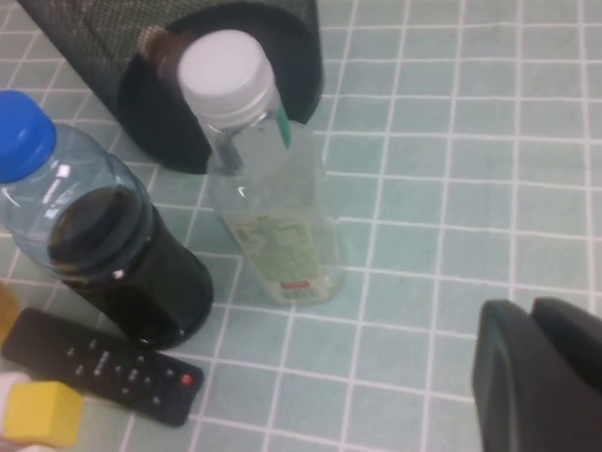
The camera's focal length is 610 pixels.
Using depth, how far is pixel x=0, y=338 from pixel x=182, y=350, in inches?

Around 5.5 in

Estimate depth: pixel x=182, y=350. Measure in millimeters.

Around 427 mm

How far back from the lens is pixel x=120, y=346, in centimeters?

Around 42.4 cm

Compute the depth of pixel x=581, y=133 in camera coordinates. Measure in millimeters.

Around 449 mm

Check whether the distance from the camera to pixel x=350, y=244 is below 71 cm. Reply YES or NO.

YES

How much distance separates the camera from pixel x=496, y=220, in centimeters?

Around 42.9 cm

